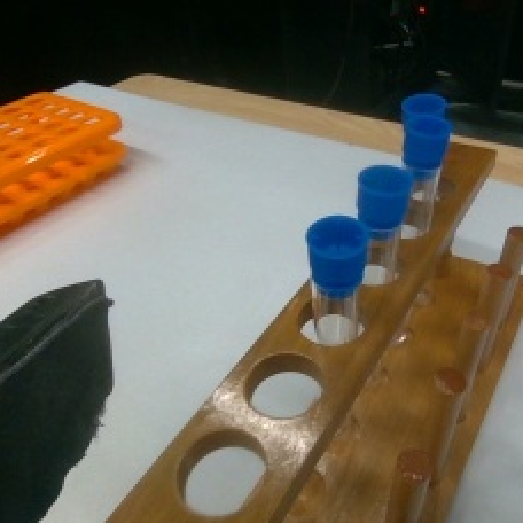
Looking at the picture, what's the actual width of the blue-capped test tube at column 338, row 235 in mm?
13 mm
